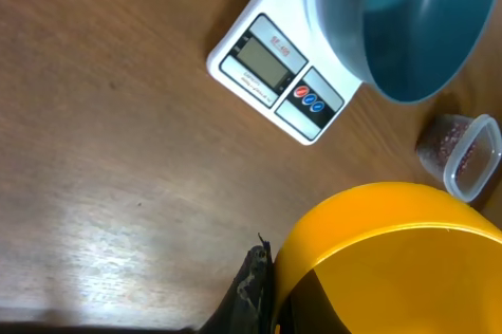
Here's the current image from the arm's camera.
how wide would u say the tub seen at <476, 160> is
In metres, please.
My estimate is 0.114 m.
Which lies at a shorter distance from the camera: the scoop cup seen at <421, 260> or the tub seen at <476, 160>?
The nearer one is the scoop cup.
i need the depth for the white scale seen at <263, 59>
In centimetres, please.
The white scale seen at <263, 59> sits about 28.4 cm away.
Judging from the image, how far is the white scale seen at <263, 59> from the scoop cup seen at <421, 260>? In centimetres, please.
Roughly 22.3 cm in a straight line.
